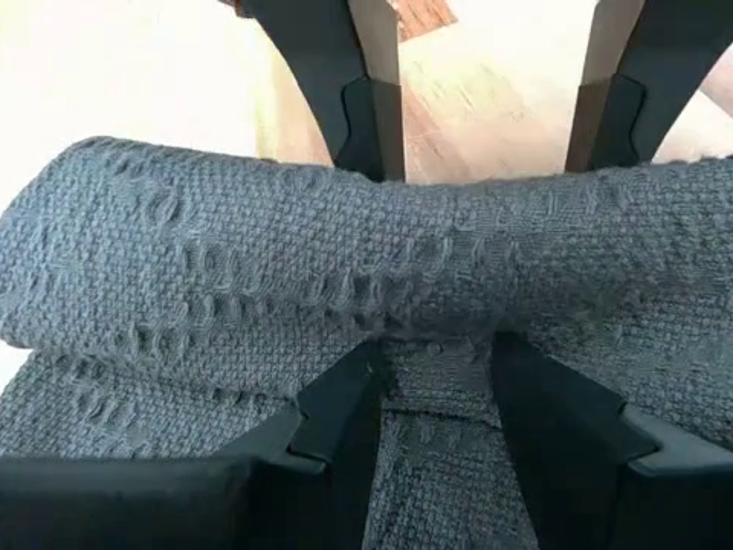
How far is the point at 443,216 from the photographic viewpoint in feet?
0.37

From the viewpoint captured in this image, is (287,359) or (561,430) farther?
(287,359)

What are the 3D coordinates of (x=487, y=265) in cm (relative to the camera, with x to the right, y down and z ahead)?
(2.7, -0.2, 10.7)

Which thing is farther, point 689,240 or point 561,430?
point 689,240

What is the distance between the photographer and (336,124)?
0.363 feet

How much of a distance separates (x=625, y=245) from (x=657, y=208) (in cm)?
1.1

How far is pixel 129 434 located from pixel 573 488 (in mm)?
111

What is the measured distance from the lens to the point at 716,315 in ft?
0.33

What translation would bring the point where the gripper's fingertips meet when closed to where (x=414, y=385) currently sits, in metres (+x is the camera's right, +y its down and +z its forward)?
(-0.006, 0.006, 0.010)

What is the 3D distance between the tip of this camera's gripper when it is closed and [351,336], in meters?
0.02

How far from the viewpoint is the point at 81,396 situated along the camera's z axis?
0.13 m

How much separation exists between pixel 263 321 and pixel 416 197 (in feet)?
0.15

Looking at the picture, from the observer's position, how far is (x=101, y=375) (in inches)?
5.33

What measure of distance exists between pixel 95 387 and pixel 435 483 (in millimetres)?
92

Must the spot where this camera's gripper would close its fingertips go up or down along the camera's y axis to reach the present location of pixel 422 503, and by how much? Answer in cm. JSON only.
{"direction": "down", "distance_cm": 3.2}

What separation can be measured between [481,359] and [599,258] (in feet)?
0.12

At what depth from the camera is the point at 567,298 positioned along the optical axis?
10.8 centimetres

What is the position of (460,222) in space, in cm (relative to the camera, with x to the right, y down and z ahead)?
(2.1, -1.2, 11.0)

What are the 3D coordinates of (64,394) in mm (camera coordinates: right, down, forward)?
(-78, 31, 133)

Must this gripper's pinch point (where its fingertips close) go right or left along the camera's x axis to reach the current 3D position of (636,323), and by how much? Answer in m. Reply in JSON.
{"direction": "right", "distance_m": 0.043}

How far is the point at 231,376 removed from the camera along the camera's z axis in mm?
125

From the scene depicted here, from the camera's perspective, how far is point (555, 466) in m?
0.07

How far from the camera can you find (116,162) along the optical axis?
131 millimetres

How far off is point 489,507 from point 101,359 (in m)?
0.10

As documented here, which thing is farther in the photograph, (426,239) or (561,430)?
(426,239)
